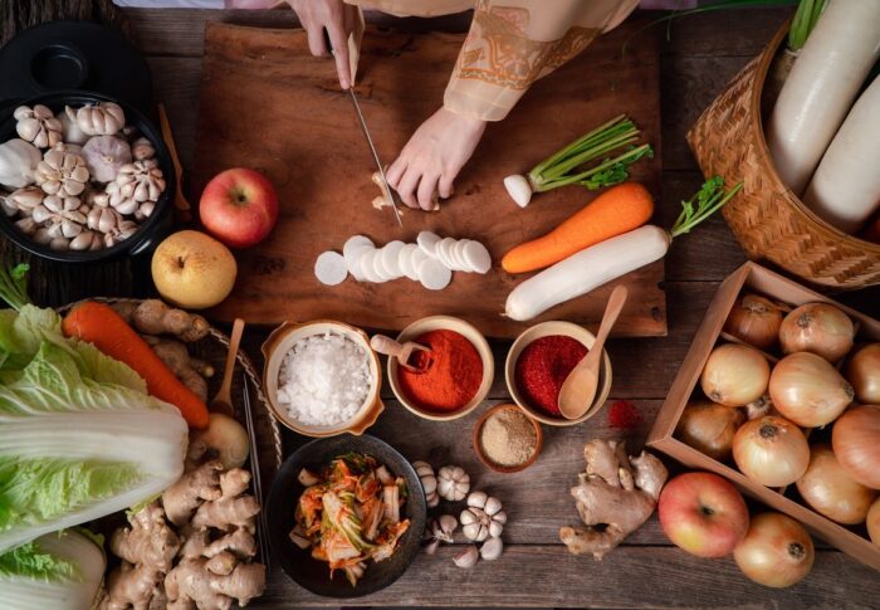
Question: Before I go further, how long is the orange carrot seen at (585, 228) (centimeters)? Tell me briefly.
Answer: Physically, the orange carrot seen at (585, 228) is about 17.4cm in length.

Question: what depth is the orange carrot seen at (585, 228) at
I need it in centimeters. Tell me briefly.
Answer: The camera sees the orange carrot seen at (585, 228) at a depth of 104.9cm.

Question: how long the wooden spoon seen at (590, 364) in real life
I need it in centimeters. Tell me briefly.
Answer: The estimate for the length of the wooden spoon seen at (590, 364) is 14.5cm.

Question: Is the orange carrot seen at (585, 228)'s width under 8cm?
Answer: Yes

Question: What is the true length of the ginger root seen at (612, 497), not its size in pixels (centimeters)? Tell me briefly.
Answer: Tip to tip, the ginger root seen at (612, 497) measures about 12.1cm.

